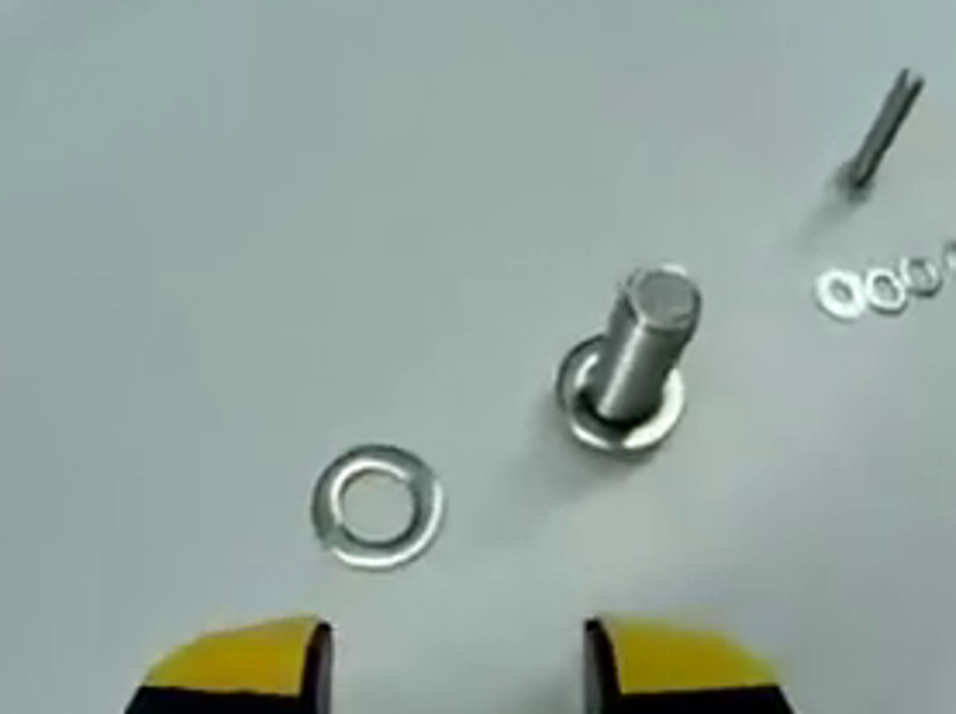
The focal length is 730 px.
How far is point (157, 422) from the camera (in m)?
0.215
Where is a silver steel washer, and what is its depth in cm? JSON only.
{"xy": [350, 546], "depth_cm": 19.4}
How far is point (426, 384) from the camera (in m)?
0.220
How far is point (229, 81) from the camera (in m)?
0.294
